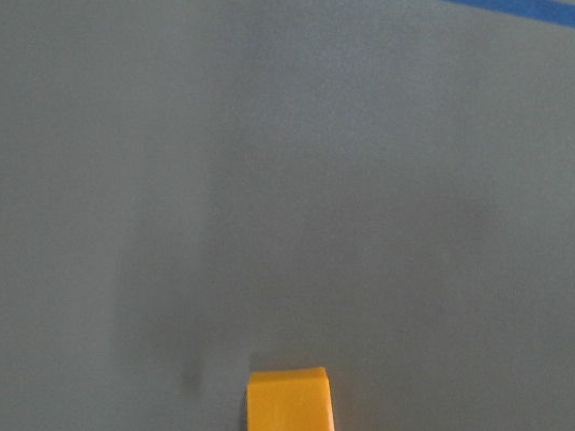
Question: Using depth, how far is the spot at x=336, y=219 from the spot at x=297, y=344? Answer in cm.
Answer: About 5.6 centimetres, straight-line.

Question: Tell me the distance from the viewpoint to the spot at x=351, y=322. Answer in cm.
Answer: I'd estimate 20.8 centimetres.

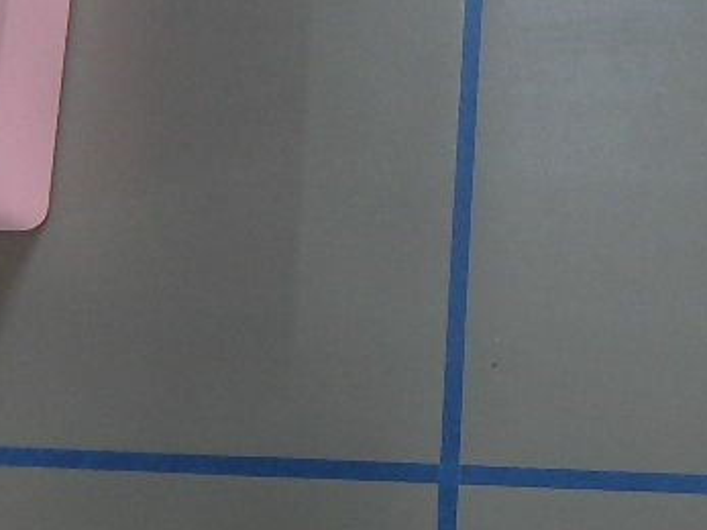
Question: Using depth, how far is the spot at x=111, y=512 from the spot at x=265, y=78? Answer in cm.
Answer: About 24.5 centimetres, straight-line.

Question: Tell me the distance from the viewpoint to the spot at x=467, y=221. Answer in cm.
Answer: I'd estimate 50.7 centimetres.

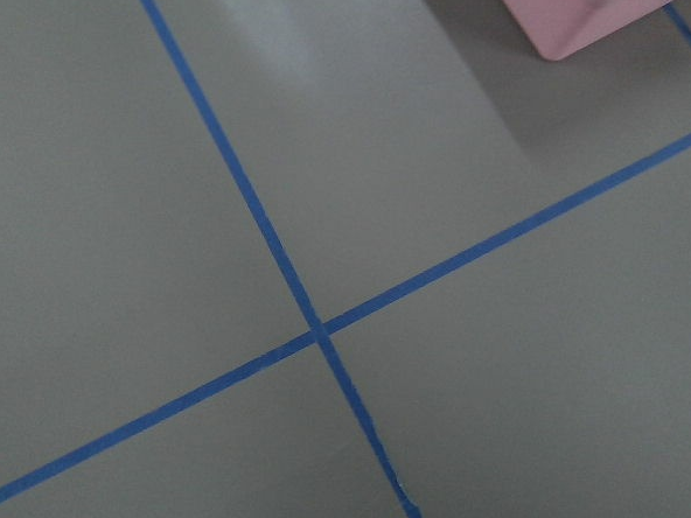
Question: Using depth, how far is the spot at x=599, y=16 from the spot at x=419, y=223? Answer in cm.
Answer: About 19.3 centimetres, straight-line.

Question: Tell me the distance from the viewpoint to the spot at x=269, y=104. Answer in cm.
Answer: I'd estimate 44.3 centimetres.

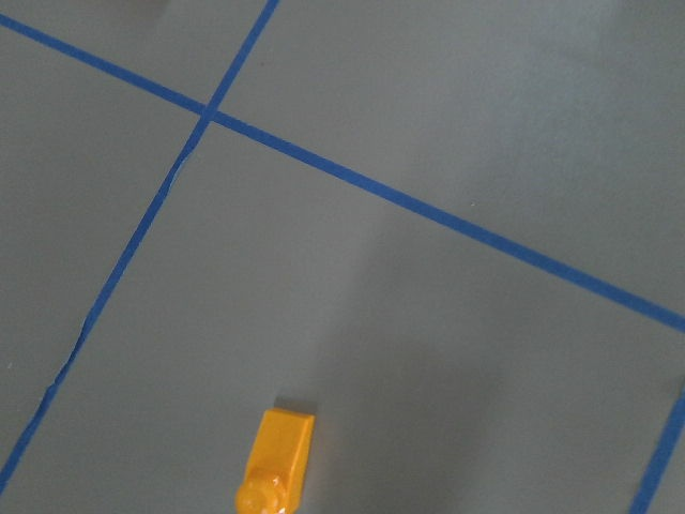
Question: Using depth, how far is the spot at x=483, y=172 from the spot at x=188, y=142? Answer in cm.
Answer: About 23.7 centimetres, straight-line.

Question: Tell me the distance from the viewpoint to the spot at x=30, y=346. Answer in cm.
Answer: I'd estimate 39.9 centimetres.

